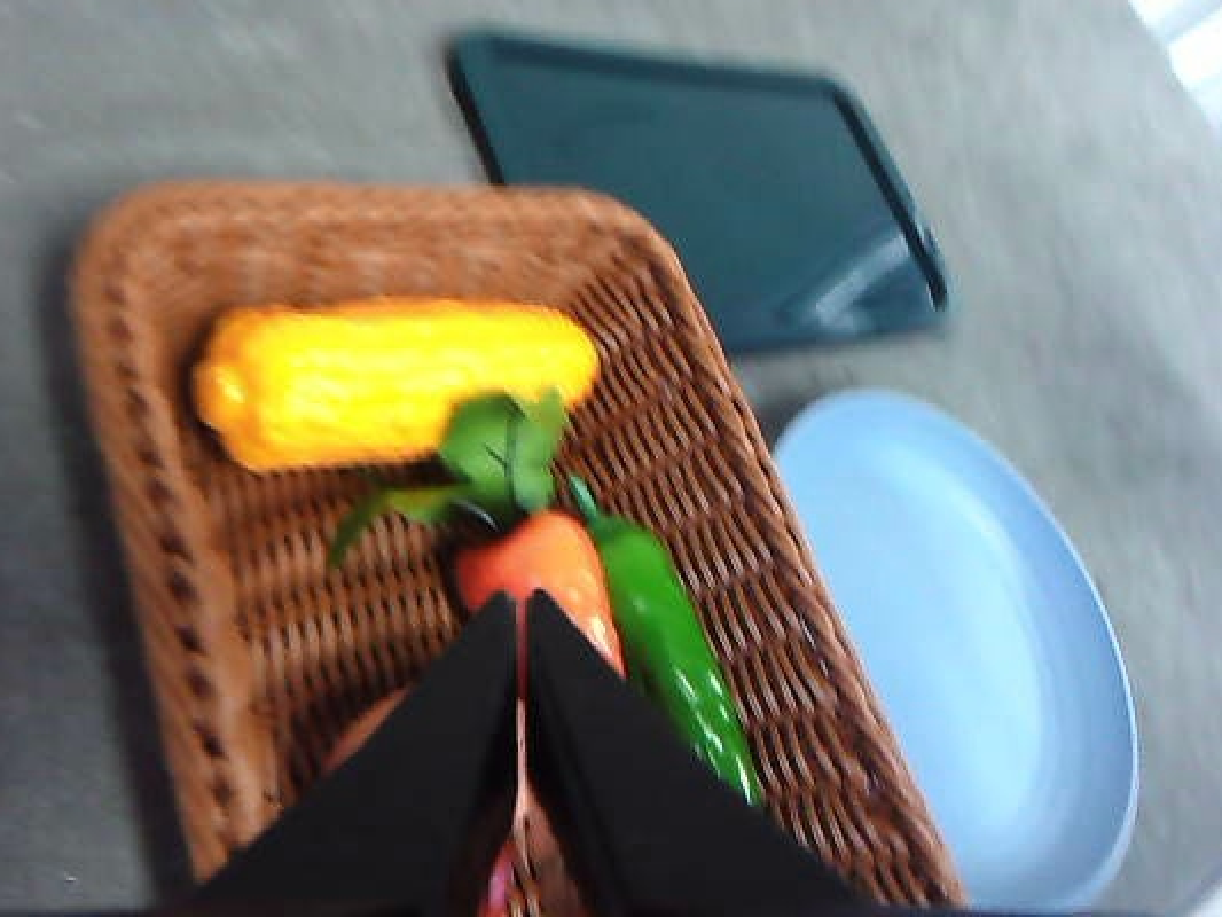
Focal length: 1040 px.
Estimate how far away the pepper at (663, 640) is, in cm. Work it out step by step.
Real size ≈ 2.4 cm
Edge pixels: (626, 657), (699, 624)
Apparent size = √((699 − 626)² + (657 − 624)²) = 80 px
Depth = focal length × real size ÷ apparent size = 1040 × 2.4 ÷ 80 = 31.2 cm
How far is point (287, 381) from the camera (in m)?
0.264
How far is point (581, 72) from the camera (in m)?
0.483
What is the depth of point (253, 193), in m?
0.281
